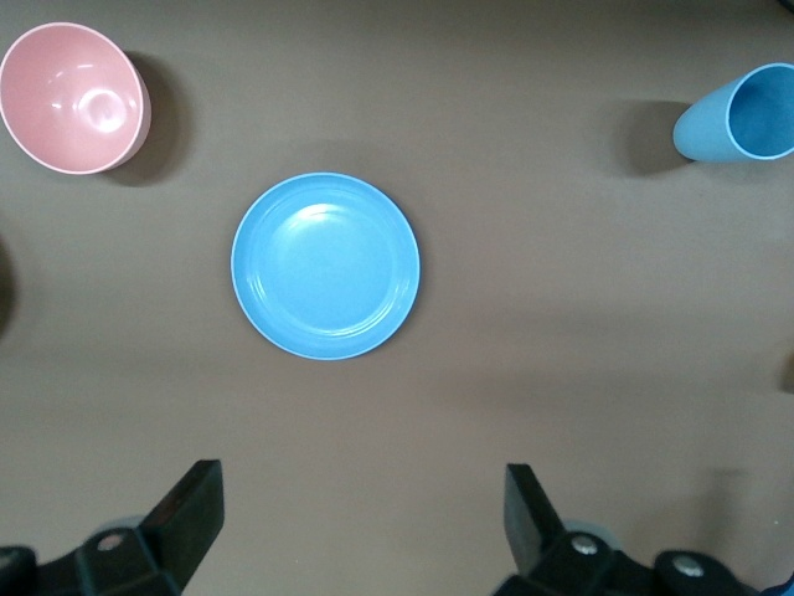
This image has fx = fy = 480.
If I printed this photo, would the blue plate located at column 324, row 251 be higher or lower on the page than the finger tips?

higher

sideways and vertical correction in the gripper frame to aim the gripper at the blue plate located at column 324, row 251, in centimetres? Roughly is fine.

7 cm to the left, then 7 cm up

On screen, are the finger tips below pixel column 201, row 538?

no

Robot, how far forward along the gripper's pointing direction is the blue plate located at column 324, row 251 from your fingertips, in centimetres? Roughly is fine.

37 cm

